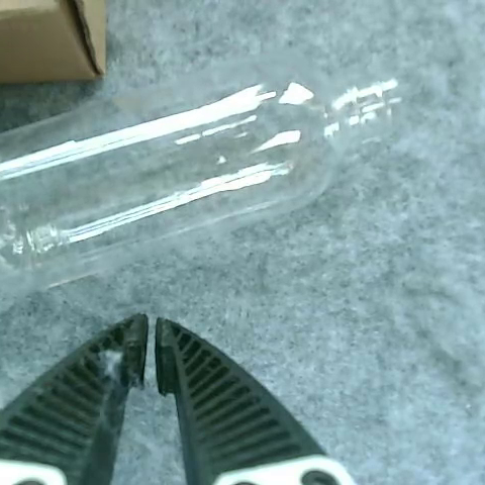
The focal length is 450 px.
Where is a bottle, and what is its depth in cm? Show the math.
Location: (66, 196)
Edges: (159, 89), (204, 231)
Apparent size = sqrt((204 - 159)^2 + (231 - 89)^2) = 149 px
Physical size ≈ 4.8 cm
Depth = focal length * physical size / apparent size = 450 * 4.8 / 149 = 14.5 cm
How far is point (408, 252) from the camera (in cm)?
13.6
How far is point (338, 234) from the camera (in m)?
0.137
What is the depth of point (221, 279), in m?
0.137
